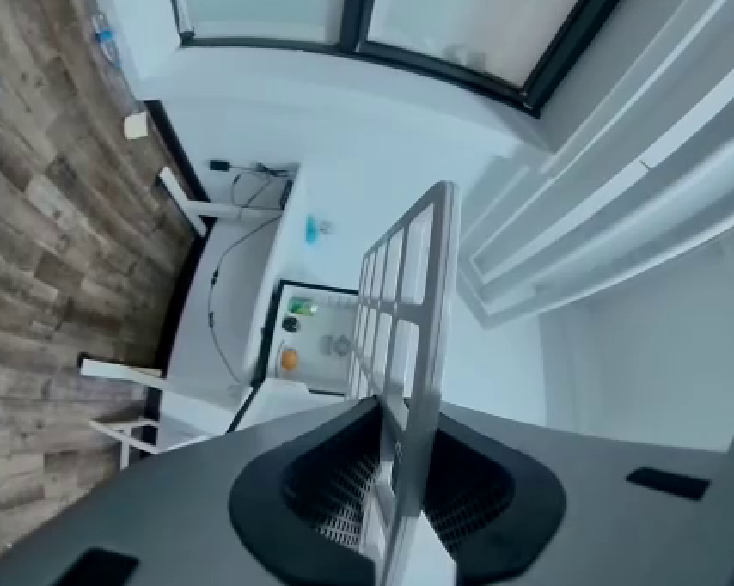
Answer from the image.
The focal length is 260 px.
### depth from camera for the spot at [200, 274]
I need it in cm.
approx. 144.2 cm

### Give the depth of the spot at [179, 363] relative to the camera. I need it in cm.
approx. 127.9 cm

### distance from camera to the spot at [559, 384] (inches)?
approx. 62.7 in

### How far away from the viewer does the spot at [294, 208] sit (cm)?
approx. 109.2 cm

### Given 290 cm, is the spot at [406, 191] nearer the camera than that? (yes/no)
yes

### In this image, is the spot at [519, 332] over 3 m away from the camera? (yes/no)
no

